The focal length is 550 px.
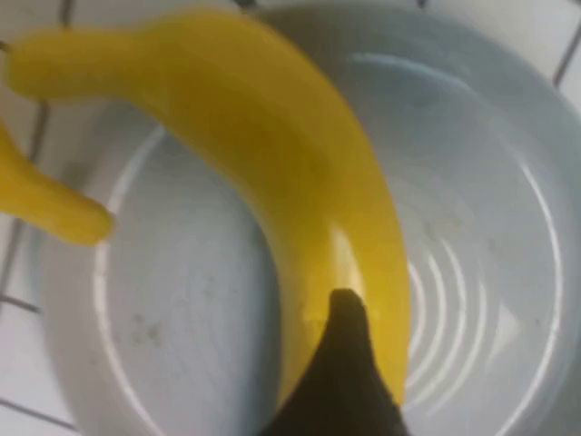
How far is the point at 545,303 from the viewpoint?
190mm

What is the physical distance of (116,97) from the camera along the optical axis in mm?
173

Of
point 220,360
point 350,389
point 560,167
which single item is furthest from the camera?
point 220,360

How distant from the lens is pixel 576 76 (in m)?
0.172

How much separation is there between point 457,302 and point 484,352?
21 mm

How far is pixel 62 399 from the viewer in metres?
0.204

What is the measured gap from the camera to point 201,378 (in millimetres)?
200

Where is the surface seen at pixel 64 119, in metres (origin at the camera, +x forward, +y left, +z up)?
(0.177, 0.071, 0.035)

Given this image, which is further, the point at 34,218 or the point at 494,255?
the point at 494,255

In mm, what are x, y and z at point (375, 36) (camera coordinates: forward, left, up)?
(164, -26, 57)

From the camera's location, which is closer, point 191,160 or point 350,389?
point 350,389

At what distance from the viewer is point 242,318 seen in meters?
0.194

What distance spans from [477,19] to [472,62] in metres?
0.014

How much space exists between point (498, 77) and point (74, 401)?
0.588ft

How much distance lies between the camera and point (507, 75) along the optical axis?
0.530 ft

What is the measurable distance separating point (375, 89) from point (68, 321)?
124 millimetres

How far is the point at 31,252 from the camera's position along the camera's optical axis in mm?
190

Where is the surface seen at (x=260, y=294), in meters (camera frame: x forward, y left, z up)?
(0.192, 0.010, -0.023)

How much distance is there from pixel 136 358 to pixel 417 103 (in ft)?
0.426

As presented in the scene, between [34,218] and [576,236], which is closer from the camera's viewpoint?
[34,218]

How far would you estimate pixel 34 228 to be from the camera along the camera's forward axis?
7.39 inches

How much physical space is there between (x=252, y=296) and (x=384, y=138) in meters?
0.070

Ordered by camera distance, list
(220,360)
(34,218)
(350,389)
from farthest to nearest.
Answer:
(220,360), (34,218), (350,389)
